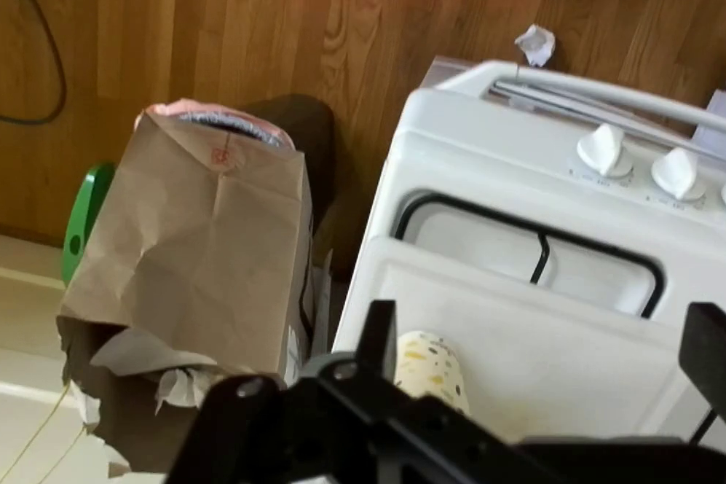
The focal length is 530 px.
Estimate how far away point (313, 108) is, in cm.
129.3
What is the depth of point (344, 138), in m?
1.42
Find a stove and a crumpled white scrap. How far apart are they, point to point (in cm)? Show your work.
Stove: pixel (491, 154), depth ~ 45.2 cm
Crumpled white scrap: pixel (536, 45), depth ~ 133.2 cm
Gap across the image ~ 49.6 cm
Depth gap = 133.2 - 45.2 = 88.0 cm
Straight-line distance = sqrt(gap across the image**2 + depth gap**2) = sqrt(49.6**2 + 88.0**2) = 101.0 cm
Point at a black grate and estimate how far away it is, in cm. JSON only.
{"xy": [541, 232], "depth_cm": 43.9}
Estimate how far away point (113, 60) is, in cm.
132.4
